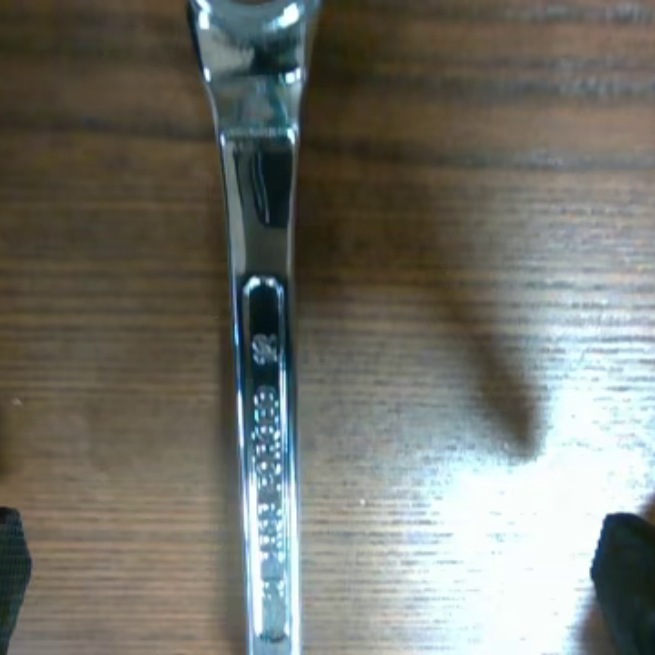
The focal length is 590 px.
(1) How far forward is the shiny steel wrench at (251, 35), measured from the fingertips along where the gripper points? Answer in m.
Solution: The approach-axis offset between the TCP and the shiny steel wrench at (251, 35) is 0.013 m.
